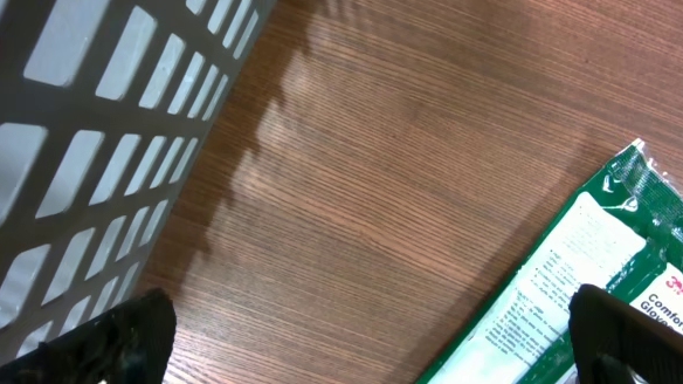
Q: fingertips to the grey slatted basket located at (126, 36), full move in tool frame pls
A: 2.6 in to the left, 2.4 in up and 1.4 in forward
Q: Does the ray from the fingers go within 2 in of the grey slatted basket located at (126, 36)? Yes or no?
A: no
